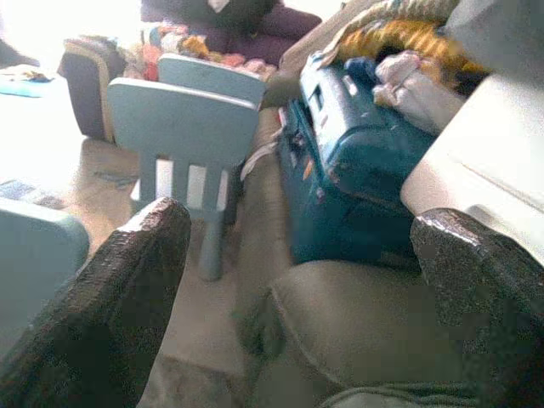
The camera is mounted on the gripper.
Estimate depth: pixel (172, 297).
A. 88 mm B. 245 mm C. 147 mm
A
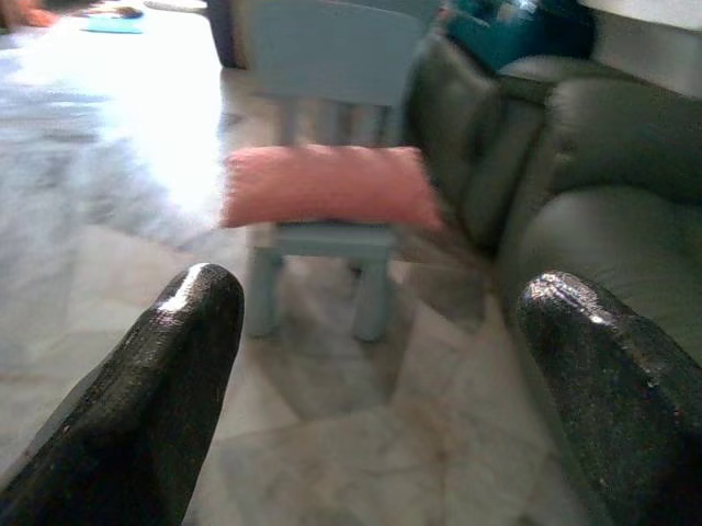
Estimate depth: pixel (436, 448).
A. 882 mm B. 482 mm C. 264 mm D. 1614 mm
A
